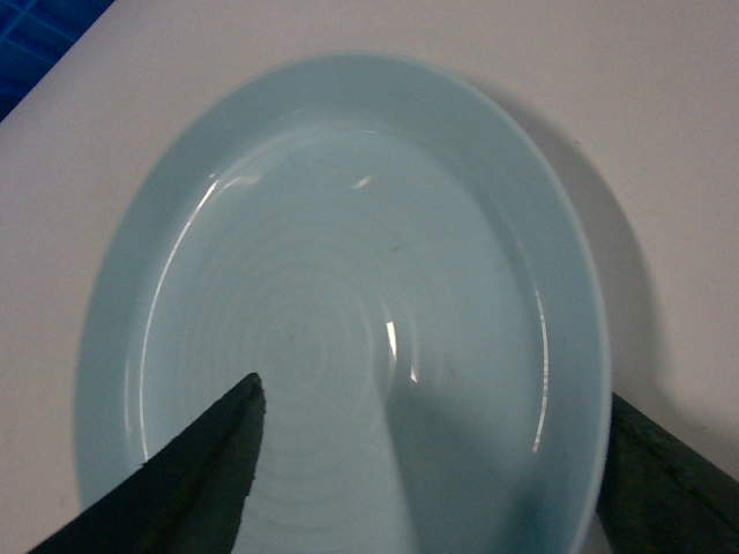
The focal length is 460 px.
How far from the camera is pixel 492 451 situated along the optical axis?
10.8 centimetres

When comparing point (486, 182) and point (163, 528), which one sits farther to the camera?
point (486, 182)

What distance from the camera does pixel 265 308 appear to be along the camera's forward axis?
0.504 feet

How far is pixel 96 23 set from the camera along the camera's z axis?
271 millimetres

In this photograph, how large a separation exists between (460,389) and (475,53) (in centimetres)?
9.5

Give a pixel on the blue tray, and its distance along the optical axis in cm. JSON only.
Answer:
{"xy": [336, 300], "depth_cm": 13.9}

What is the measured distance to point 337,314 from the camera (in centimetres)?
13.8

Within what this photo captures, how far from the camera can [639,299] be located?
0.101 meters

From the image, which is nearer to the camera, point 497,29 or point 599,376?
point 599,376

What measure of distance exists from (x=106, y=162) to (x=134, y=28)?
0.252 feet

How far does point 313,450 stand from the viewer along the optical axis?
13.4cm

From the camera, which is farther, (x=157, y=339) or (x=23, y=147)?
(x=23, y=147)

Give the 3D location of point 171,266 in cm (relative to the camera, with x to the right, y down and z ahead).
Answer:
(-8.0, -0.8, 18.0)

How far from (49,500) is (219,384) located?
0.373 ft

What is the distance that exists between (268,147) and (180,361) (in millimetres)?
84

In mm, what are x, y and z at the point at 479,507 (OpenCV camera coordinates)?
(24, 52, 108)

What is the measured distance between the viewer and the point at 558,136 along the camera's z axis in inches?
4.56

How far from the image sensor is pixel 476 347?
0.377 ft
